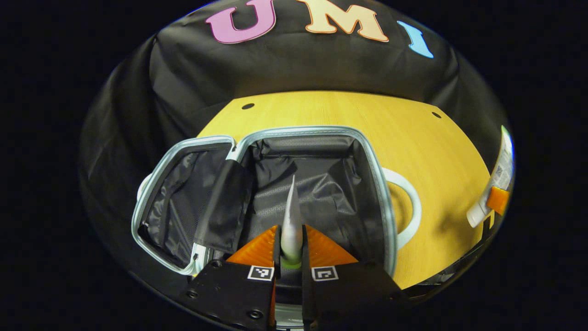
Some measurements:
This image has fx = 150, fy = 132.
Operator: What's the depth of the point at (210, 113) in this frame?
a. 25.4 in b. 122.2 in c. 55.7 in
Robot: a.
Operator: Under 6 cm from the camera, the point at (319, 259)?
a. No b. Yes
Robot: a.
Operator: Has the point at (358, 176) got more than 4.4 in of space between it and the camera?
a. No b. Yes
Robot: b.
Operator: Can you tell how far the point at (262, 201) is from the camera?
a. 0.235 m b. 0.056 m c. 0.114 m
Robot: a.
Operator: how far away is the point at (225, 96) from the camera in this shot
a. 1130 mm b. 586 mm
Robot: b.
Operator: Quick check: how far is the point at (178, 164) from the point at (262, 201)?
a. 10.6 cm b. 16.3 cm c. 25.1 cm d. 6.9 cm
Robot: c.
